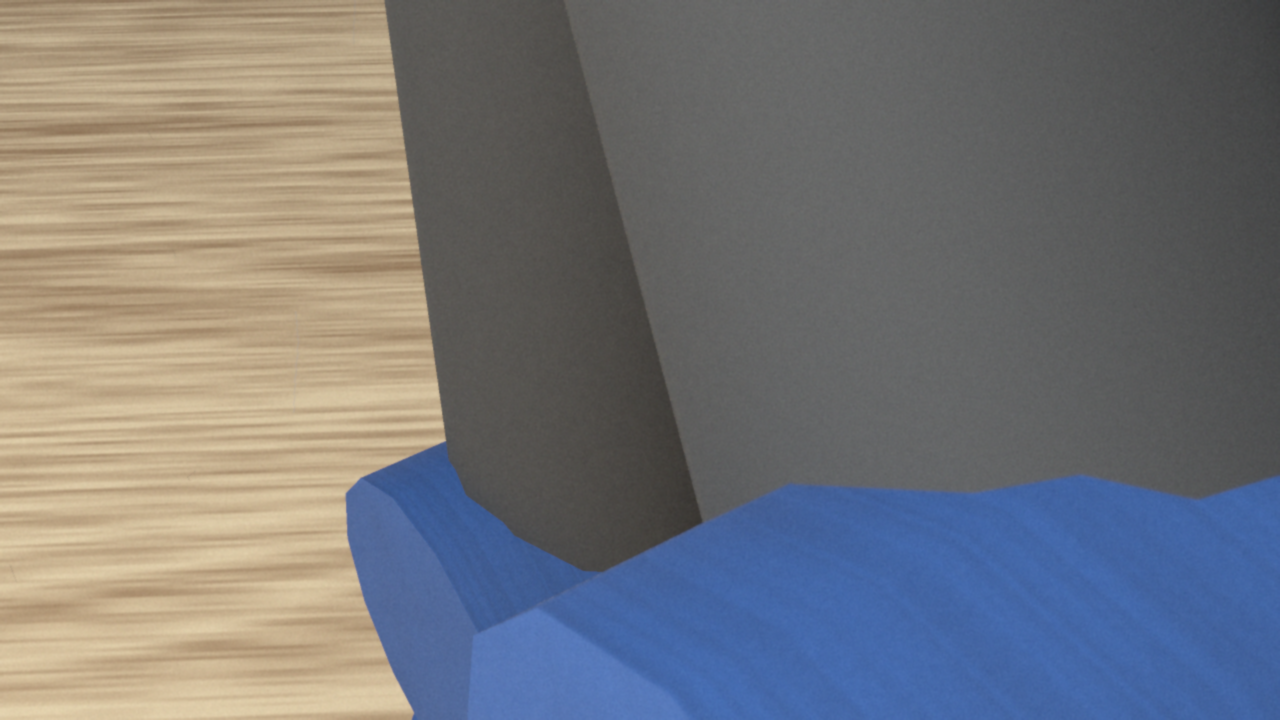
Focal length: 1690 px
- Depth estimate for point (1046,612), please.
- 124 millimeters
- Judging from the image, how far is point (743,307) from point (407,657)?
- 312 millimeters
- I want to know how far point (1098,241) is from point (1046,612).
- 32 millimeters
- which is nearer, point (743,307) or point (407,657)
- Point (743,307)
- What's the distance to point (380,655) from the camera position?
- 567 millimeters
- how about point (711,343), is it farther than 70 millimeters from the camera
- Yes
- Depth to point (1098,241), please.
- 137 millimeters
